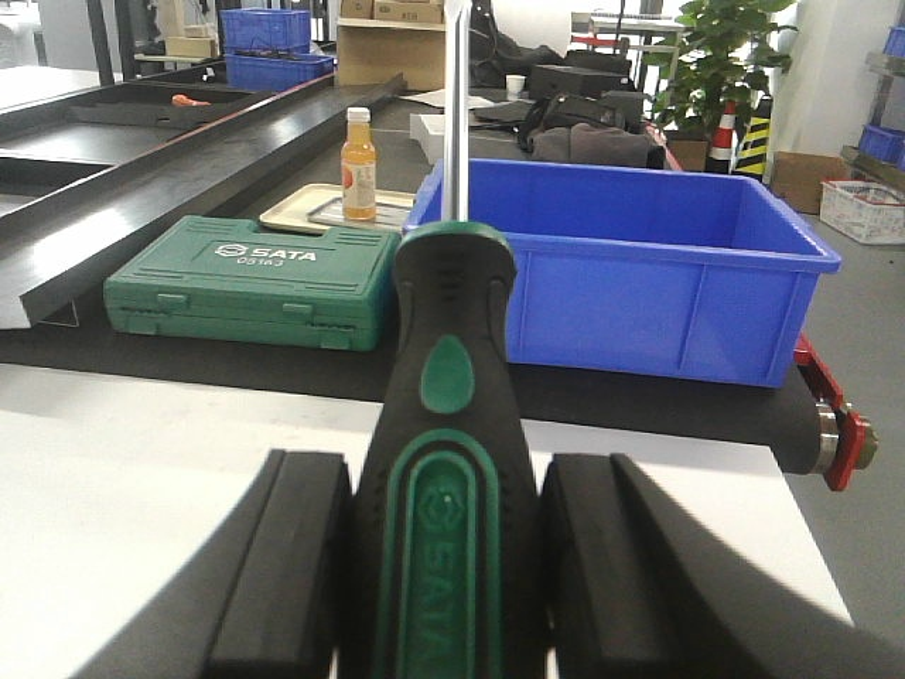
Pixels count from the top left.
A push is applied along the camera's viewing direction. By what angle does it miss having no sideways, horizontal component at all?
60°
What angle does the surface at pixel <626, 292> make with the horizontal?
89°
